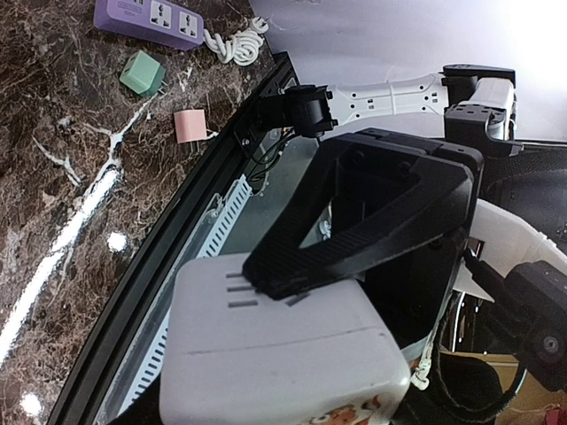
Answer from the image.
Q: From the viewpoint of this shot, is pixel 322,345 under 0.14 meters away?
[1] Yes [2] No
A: 1
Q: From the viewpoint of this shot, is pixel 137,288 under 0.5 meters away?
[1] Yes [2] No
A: 1
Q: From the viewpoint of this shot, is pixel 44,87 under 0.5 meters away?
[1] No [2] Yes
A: 2
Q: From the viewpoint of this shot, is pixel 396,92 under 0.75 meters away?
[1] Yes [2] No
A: 1
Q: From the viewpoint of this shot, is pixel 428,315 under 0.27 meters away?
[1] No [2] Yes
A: 2
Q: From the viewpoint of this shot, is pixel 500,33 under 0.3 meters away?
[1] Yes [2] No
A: 2
